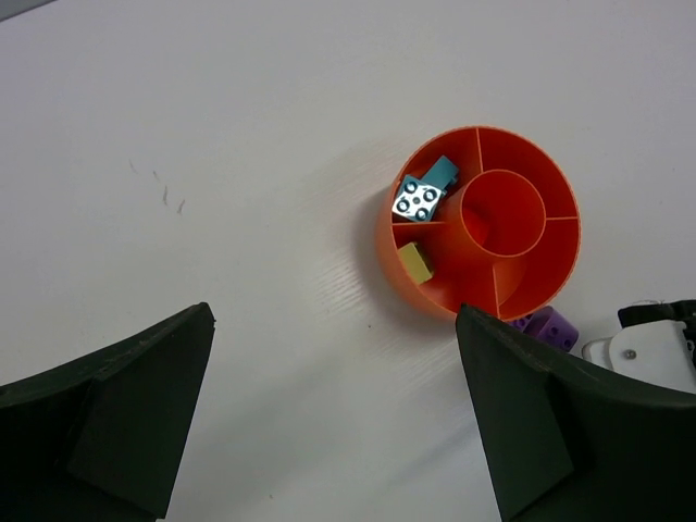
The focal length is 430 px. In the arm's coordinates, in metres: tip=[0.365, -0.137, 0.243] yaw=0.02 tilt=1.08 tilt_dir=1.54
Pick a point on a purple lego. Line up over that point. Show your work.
Purple lego: pixel (547, 326)
Spot straight below the gripper: (316, 336)
Gap right in the picture ≈ 0.198 m
Gap up in the picture ≈ 0.006 m
Picture right, in the arm's axes = (cos(yaw), sin(yaw)) = (cos(0.02), sin(0.02)) = (1.000, 0.020)
Picture up, in the arm's axes = (-sin(yaw), cos(yaw)) = (-0.020, 1.000)
Move = gap right × picture right + gap up × picture up = 0.198 × (1.000, 0.020) + 0.006 × (-0.020, 1.000) = (0.198, 0.010) m
Target = tip + move = (0.365, -0.137) + (0.198, 0.010) = (0.563, -0.127) m
Length of the move = √(0.198² + 0.010²) = 0.198 m
Lined up to begin with (within 0.02 m)? 0.198 ≥ 0.02, so no
